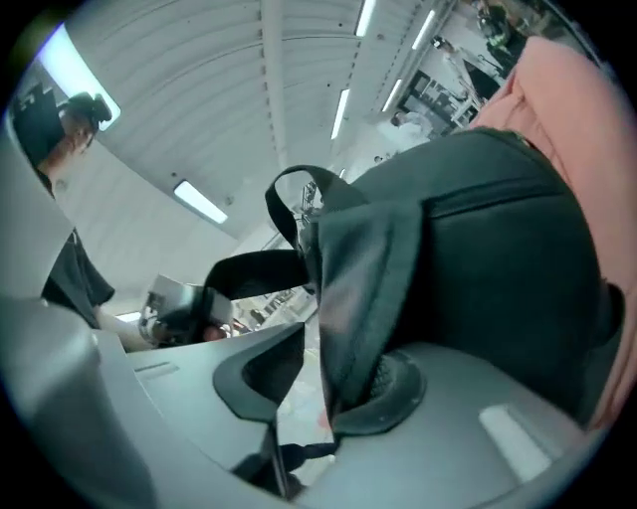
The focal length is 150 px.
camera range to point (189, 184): 133.5 cm
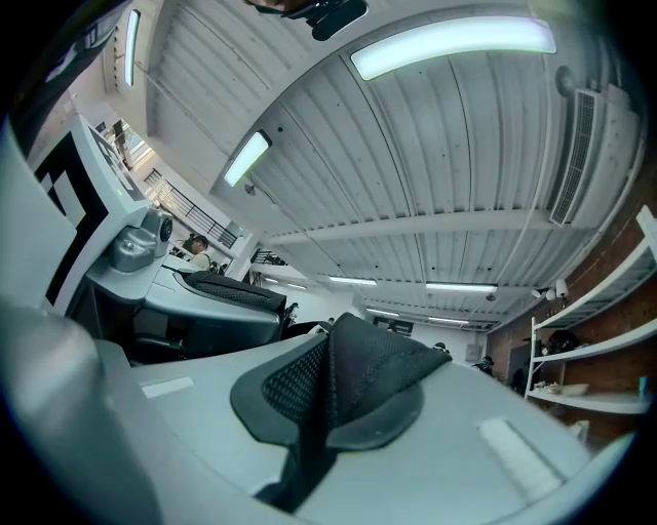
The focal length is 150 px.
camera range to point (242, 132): 131.9 cm
